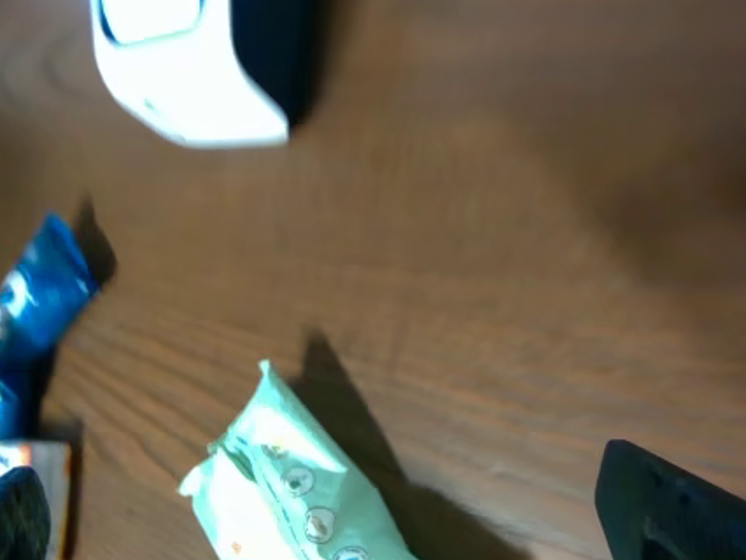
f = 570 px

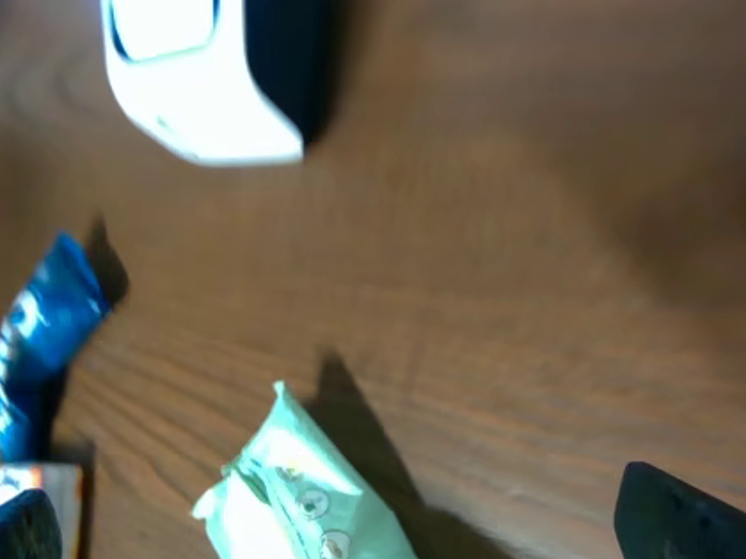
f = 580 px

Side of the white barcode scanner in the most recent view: left.
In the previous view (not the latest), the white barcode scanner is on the left.
